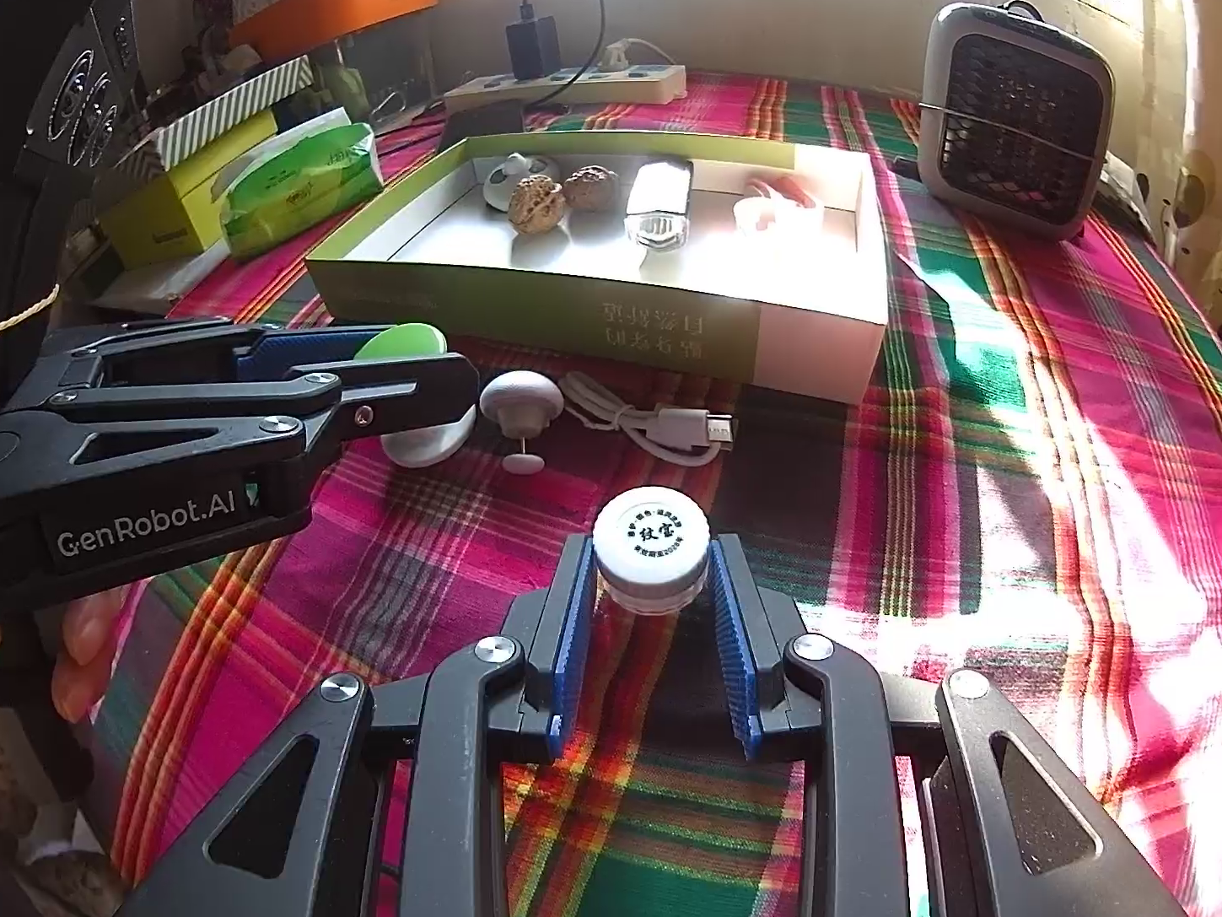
Edge to edge, how wide is the white-capped bottle @ (650, 547)? Tell me briefly.
Answer: A gripper closing on the white-capped bottle @ (650, 547) needs an opening of about 2.6 cm.
What is the distance between the camera and the white-capped bottle @ (650, 547)? Tell me briefly.
Answer: The distance between the lens and the white-capped bottle @ (650, 547) is 11.2 cm.
What is the depth value of the cloth @ (1028, 528)? Tell me briefly.
Answer: Looking through the camera, the cloth @ (1028, 528) is about 12.6 cm away.
